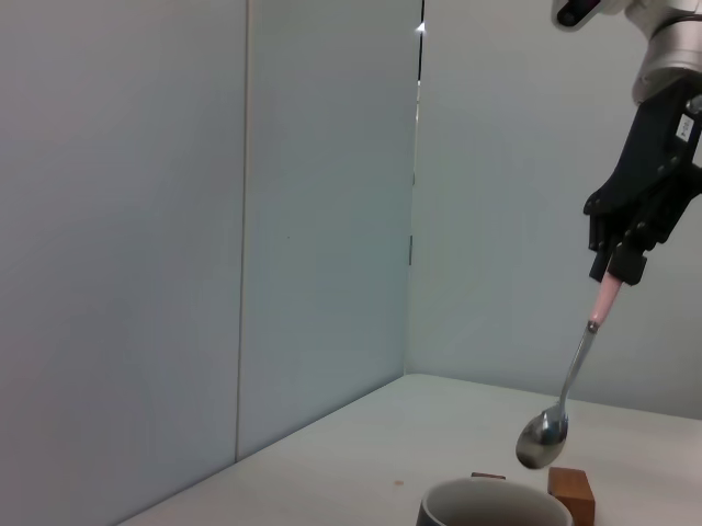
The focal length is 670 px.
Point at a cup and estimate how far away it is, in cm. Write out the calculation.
Position in the image: (474, 501)
Edges: (421, 501), (559, 501)
Apparent size = 559 - 421 = 138 px
True size ~ 7.5 cm
Distance from the camera = focal length * true size / apparent size = 670 * 7.5 / 138 = 36.4 cm
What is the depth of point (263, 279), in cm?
65.7
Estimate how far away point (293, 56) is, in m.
0.675
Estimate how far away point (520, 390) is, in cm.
93.6
